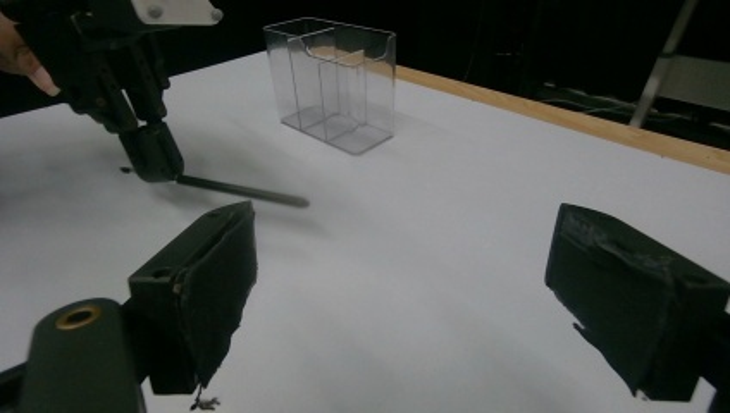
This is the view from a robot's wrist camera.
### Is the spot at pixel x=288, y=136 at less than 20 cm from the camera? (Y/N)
N

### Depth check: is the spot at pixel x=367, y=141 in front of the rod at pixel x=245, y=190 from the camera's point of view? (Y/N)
N

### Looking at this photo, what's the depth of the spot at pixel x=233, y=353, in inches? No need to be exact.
roughly 8 in

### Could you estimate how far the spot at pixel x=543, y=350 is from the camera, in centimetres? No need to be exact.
roughly 20 cm

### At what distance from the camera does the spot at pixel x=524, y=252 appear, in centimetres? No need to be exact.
roughly 25 cm

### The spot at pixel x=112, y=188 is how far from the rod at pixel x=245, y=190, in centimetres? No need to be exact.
roughly 13 cm

